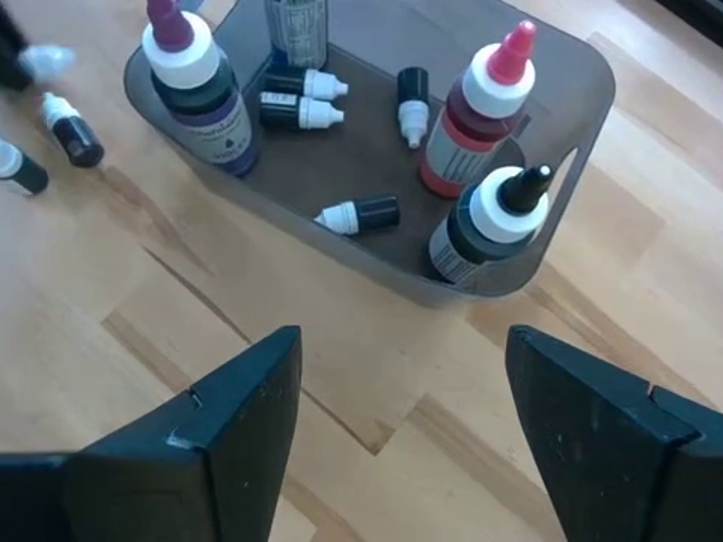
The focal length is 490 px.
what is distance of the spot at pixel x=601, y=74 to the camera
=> ~22.9 cm
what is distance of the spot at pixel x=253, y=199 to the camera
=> ~26.2 cm
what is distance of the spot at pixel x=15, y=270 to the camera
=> ~27.0 cm
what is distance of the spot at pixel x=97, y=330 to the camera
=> ~26.4 cm
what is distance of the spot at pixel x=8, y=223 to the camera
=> ~27.6 cm
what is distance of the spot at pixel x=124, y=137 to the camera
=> ~29.3 cm
